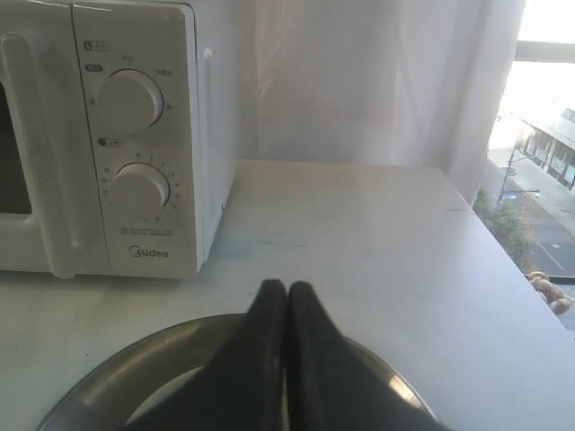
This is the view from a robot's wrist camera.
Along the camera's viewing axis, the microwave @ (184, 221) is 386 millimetres out.
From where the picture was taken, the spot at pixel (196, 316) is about 401 millimetres away.
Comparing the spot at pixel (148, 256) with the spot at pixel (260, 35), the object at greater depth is the spot at pixel (260, 35).
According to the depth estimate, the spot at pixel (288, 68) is 735 millimetres from the camera.
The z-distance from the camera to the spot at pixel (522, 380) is 346 millimetres.
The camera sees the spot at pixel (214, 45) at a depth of 437 millimetres.
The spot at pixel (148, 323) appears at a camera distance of 390 millimetres.
